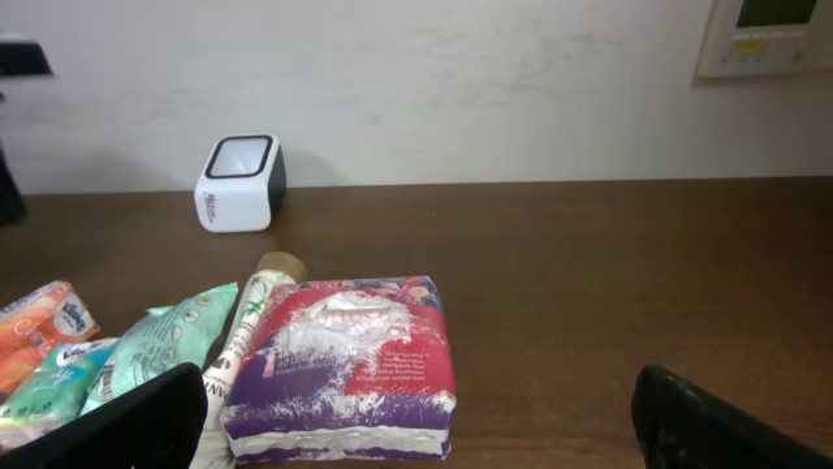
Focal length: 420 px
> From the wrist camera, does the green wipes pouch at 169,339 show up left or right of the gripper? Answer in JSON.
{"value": "left"}
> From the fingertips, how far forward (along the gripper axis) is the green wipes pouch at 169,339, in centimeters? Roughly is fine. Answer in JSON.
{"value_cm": 16}
